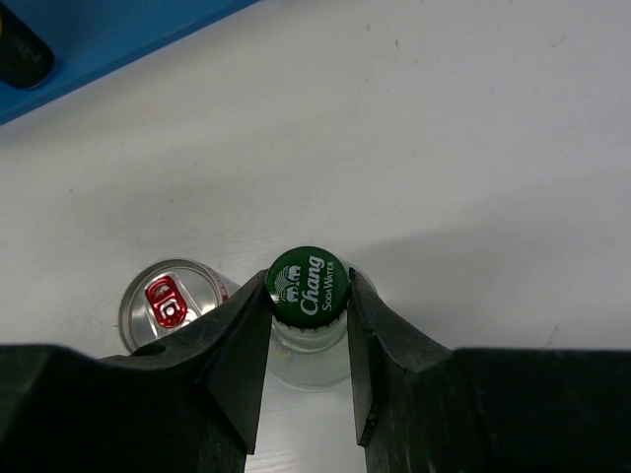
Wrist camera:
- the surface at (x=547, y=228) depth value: 30.8 cm
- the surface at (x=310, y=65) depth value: 38.1 cm
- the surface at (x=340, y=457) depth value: 2.9 cm
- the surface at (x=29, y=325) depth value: 32.9 cm
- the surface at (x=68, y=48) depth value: 41.1 cm
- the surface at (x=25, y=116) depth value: 40.0 cm
